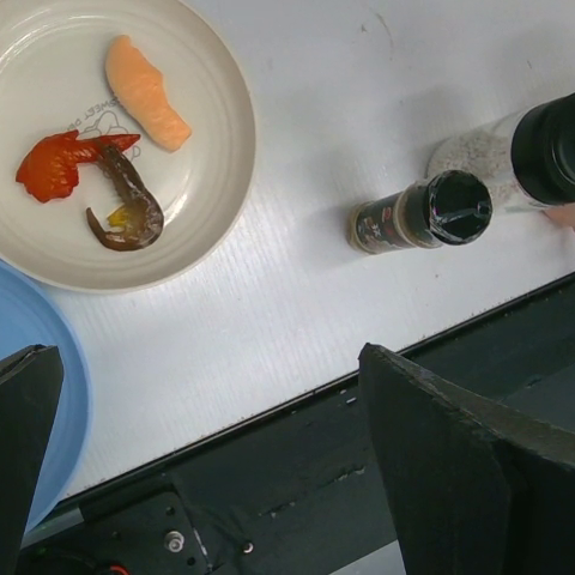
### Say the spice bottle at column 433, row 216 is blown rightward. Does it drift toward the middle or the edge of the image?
the edge

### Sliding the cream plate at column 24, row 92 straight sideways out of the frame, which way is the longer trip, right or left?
right

